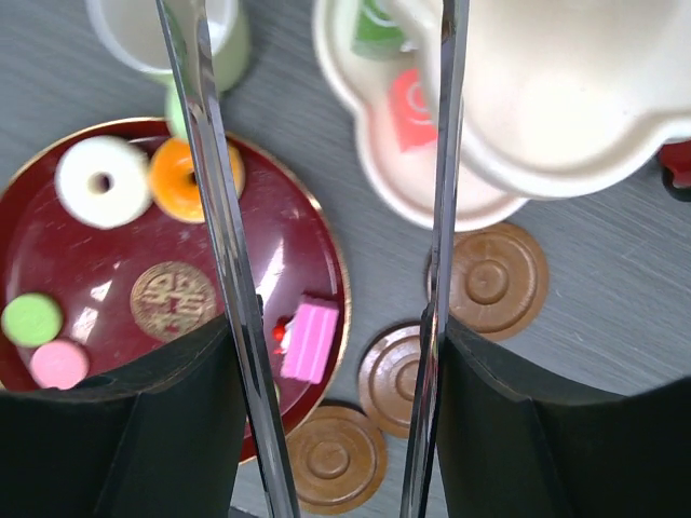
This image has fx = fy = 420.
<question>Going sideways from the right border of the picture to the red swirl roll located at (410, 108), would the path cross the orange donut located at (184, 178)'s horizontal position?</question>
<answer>No.</answer>
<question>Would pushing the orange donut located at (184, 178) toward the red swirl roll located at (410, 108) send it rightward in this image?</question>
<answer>Yes.</answer>
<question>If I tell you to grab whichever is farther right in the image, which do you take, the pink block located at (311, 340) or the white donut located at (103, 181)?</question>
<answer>The pink block.</answer>
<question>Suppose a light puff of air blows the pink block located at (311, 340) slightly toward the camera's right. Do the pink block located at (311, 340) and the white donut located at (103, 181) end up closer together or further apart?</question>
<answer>Further apart.</answer>
